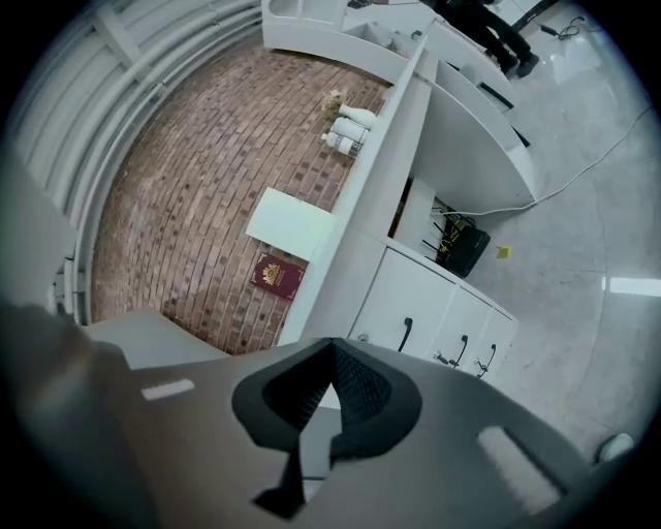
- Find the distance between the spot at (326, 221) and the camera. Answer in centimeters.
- Approx. 68.5 centimeters
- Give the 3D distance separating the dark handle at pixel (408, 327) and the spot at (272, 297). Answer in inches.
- Approx. 25.8 inches
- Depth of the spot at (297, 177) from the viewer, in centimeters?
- Approx. 73.2 centimeters
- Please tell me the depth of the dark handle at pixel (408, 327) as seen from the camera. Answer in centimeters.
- Approx. 24.0 centimeters
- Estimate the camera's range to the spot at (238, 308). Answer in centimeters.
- Approx. 70.3 centimeters
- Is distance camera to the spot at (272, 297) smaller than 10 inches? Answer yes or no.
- No
